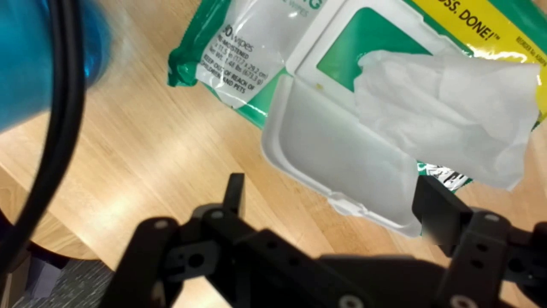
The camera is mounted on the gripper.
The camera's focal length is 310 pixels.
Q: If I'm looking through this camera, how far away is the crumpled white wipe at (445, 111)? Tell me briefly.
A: Approximately 157 mm.
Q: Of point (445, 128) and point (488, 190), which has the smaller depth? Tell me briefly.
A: The closer one is point (445, 128).
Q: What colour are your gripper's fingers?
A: My gripper's fingers are black.
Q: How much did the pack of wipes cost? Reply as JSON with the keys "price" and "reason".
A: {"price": null, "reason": "I can't tell what the pack cost from the photo."}
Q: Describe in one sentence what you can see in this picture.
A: A green pack of wipes with its white lid flipped open and a white wipe sticking out lies on a wooden surface, with my black gripper at the bottom and something blue in the top left corner.
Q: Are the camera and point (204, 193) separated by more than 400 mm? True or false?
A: False.
